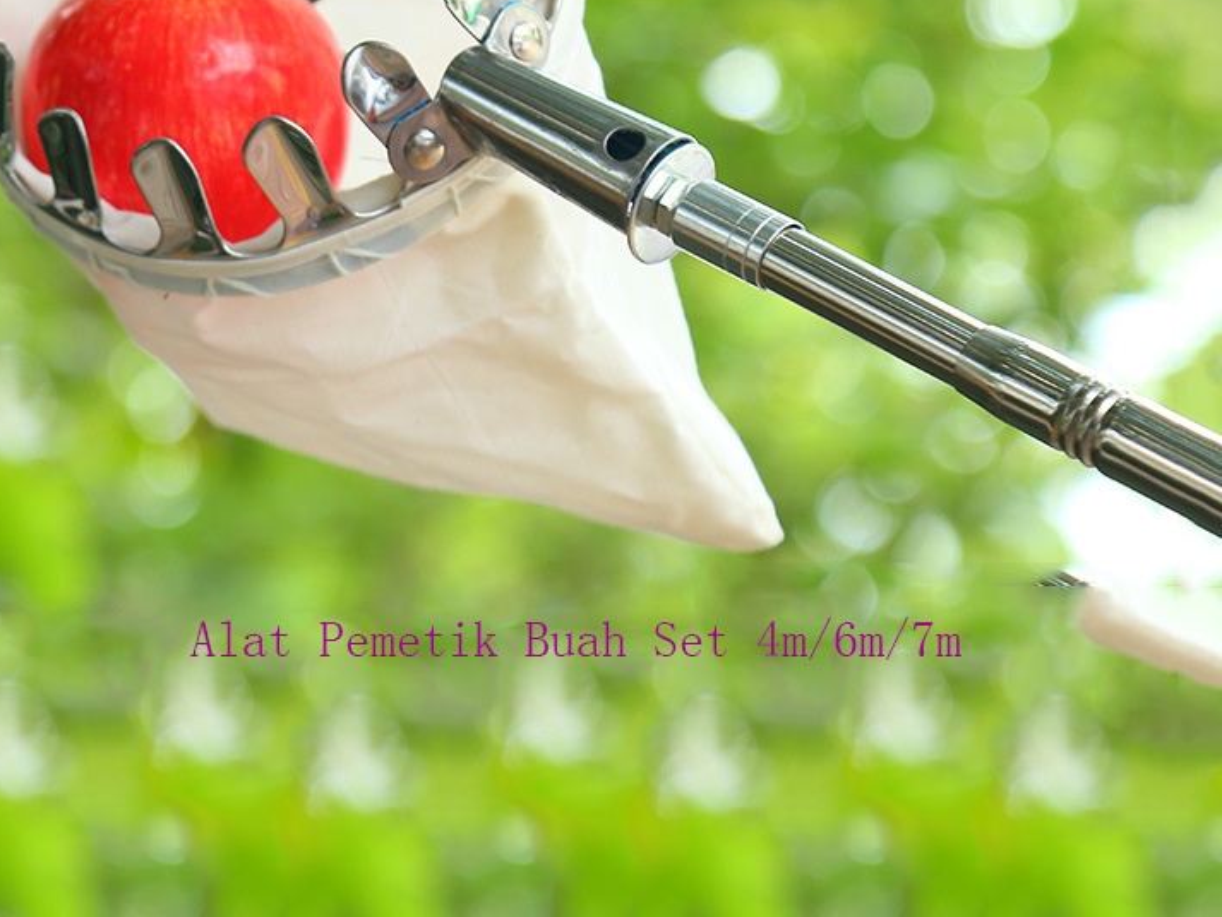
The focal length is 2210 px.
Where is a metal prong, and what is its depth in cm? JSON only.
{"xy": [292, 175], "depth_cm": 45.5}
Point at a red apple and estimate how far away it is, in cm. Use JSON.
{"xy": [187, 83], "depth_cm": 51.1}
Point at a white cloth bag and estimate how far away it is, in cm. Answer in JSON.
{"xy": [460, 299], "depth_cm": 52.4}
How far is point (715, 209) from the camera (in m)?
0.41
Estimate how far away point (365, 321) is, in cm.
52.3
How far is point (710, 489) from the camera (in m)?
0.55
